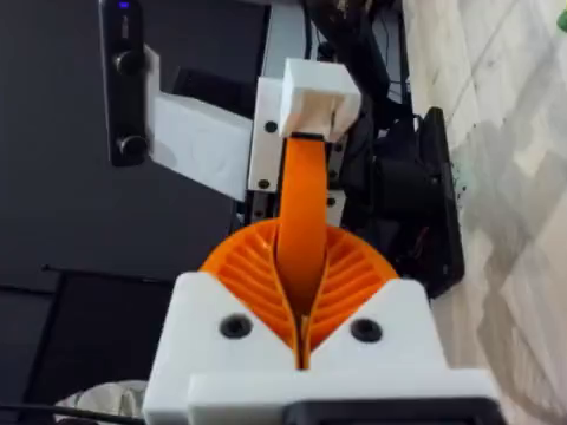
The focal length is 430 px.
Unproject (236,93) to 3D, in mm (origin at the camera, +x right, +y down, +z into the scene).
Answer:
(-38, -97, 351)

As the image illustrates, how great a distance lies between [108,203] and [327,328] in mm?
2618

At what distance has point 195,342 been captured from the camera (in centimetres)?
13.1

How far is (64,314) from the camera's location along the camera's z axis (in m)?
1.877

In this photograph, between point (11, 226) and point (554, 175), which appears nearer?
point (554, 175)

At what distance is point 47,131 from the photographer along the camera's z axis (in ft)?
8.788

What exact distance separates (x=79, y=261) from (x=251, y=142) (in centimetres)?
240.1

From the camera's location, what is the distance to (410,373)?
11.4 centimetres

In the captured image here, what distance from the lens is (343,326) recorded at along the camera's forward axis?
5.42 inches

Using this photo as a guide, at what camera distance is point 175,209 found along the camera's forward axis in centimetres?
257.5

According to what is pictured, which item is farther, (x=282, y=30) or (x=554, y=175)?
(x=282, y=30)

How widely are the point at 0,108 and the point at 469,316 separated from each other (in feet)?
10.251

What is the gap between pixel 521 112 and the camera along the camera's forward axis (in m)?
0.327

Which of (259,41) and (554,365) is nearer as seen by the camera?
(554,365)

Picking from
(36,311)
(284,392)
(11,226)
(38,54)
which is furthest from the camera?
(38,54)

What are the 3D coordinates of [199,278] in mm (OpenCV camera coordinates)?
(-30, 24, 156)

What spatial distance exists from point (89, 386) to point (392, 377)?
1.957 m

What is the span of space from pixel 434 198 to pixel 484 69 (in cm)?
12.7

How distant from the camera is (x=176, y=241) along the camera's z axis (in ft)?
8.190

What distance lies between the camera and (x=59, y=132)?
105.64 inches

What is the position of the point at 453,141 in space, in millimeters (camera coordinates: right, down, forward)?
(172, -73, 435)

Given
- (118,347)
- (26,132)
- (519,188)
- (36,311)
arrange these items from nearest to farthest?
(519,188) → (118,347) → (36,311) → (26,132)

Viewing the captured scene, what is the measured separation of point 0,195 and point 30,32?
1236 millimetres
